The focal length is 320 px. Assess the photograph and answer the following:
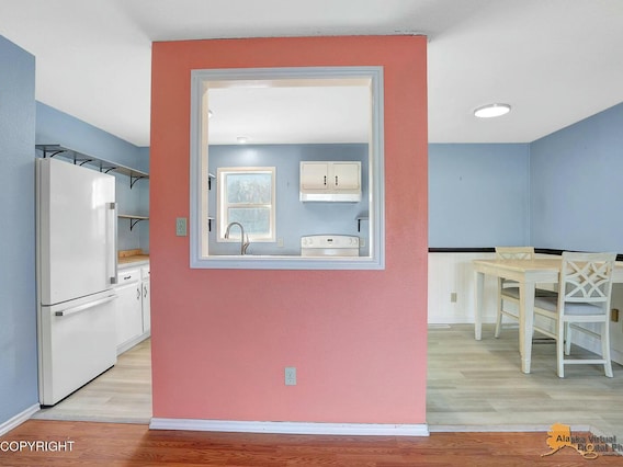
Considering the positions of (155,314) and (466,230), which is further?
(466,230)

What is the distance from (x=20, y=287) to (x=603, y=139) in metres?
5.05

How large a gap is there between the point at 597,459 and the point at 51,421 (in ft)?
10.7

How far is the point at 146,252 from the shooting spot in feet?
14.6

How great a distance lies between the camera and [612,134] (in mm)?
3041

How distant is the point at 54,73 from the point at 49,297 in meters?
1.67

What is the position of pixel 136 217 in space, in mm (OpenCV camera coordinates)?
(-2115, -192, 3791)

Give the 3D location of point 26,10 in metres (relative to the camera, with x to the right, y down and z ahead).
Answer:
(-1.56, -1.22, 1.71)

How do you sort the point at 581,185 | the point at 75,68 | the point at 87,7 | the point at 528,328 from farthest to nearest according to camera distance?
the point at 581,185, the point at 528,328, the point at 75,68, the point at 87,7

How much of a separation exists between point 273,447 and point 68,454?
3.74 ft

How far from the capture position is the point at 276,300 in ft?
6.39

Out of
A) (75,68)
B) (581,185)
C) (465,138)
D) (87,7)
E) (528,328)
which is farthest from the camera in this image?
(465,138)

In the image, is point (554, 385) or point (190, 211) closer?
point (190, 211)

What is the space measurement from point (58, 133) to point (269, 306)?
286 cm

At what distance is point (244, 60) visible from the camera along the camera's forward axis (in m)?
1.96

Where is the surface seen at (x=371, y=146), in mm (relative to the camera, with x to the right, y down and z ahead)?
(365, -535, 1948)

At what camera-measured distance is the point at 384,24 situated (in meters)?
1.85

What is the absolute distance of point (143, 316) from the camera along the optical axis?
11.3ft

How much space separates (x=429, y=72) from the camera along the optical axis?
2.39 metres

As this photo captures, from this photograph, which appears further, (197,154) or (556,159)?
(556,159)

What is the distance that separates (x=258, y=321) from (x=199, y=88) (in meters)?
1.50

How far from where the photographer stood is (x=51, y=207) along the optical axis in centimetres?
215

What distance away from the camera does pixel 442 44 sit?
2.03 meters
